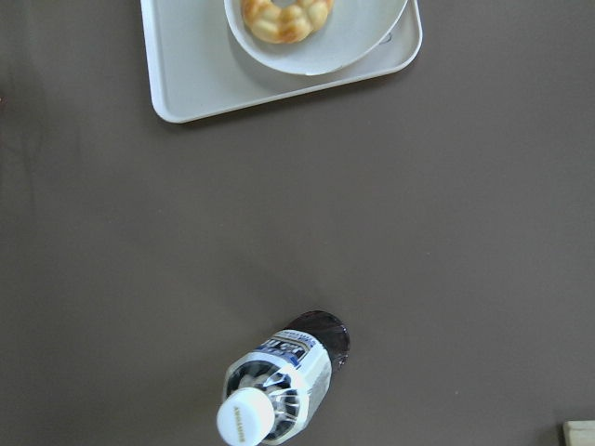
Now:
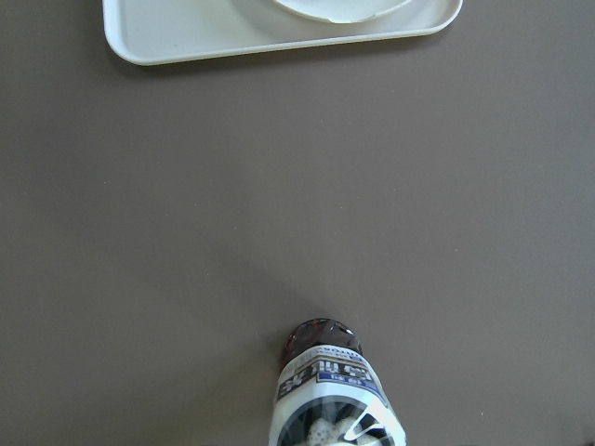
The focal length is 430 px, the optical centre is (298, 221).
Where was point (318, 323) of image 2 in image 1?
[311, 314]
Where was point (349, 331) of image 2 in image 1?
[338, 321]
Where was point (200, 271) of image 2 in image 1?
[228, 275]
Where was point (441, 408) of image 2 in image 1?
[413, 386]
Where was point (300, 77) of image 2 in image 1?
[293, 120]
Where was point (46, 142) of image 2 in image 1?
[124, 185]
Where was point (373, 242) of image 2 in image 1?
[354, 251]
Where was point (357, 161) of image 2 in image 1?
[340, 185]
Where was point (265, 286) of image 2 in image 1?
[274, 286]
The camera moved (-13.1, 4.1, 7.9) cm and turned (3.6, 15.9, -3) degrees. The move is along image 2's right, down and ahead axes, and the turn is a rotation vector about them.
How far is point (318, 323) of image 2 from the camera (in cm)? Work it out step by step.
Same point in image 1: (311, 314)
Lens distortion: small
Corrected for the turn = (311, 314) rotated by (-3.6, -15.9, 3) degrees = (183, 344)
Shift in x = 183 - 318 = -135 px
Pixels from centre = 183 - 298 = -115 px
Depth = (focal length * move right - pixels from centre * move ahead) / shift = (430 * (-13.1) - (-115) * 7.9) / (-135) = (-5633 - (-908.5)) / (-135) = -4724.5 / (-135) = 35.0 cm
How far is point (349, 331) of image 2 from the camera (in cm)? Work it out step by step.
Same point in image 1: (338, 321)
Lens distortion: small
Corrected for the turn = (338, 321) rotated by (-3.6, -15.9, 3) degrees = (211, 351)
Shift in x = 211 - 349 = -138 px
Pixels from centre = 211 - 298 = -87 px
Depth = (focal length * move right - pixels from centre * move ahead) / shift = (430 * (-13.1) - (-87) * 7.9) / (-138) = (-5633 - (-687.3)) / (-138) = -4945.7 / (-138) = 35.8 cm
